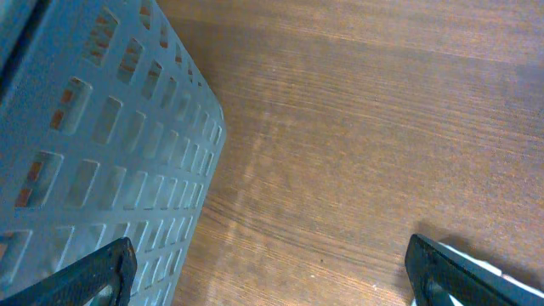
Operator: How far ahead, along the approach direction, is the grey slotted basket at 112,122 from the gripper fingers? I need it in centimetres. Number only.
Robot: 7.8
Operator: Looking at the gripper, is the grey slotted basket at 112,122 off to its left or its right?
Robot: left
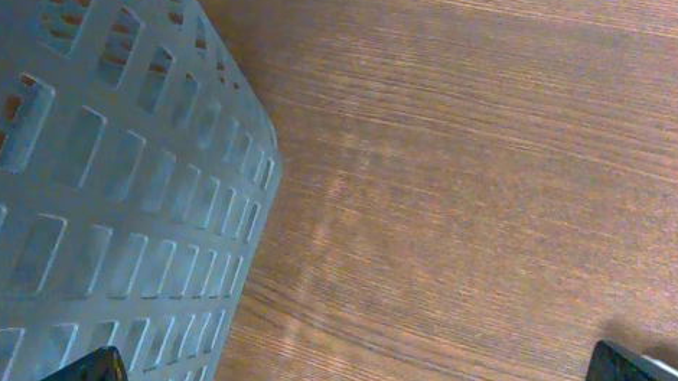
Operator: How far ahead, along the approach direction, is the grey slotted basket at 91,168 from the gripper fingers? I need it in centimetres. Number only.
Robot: 7.8
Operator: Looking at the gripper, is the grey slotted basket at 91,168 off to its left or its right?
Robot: left
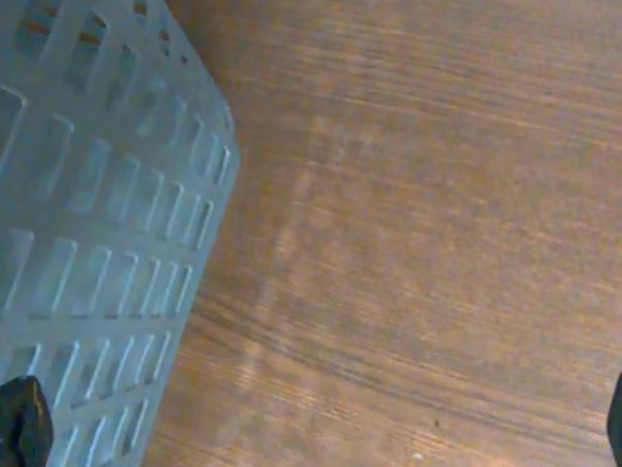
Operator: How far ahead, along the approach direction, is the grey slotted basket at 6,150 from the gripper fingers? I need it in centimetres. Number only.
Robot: 7.7
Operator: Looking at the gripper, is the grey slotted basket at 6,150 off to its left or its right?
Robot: left
